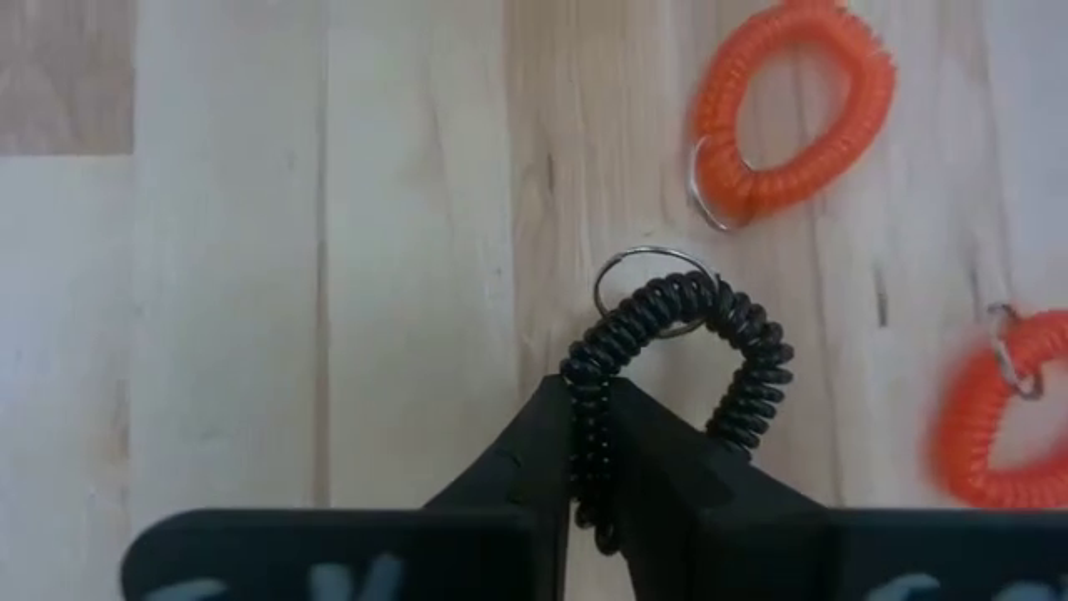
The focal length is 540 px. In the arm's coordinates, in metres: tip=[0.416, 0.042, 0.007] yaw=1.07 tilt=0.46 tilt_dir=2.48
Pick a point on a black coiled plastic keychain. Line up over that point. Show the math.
Black coiled plastic keychain: at (691, 299)
Spot straight below the gripper: (576, 391)
Error right in the image ≈ 0.021 m
Error up in the image ≈ 0.020 m
Image right, in the arm's axes = (cos(yaw), sin(yaw)) = (cos(1.07), sin(1.07)) = (0.480, 0.877)
Image up, in the arm's axes = (-sin(yaw), cos(yaw)) = (-0.877, 0.480)
Move = error right * image right + error up * image up = 0.021 * (0.480, 0.877) + 0.020 * (-0.877, 0.480) = (-0.007, 0.028) m
New position = tip + move = (0.416, 0.042) + (-0.007, 0.028) = (0.409, 0.070) m
Length of the move = sqrt((-0.007)^2 + 0.028^2) = 0.029 m
Already lined up (within 0.02 m)? 0.029 >= 0.02, so no
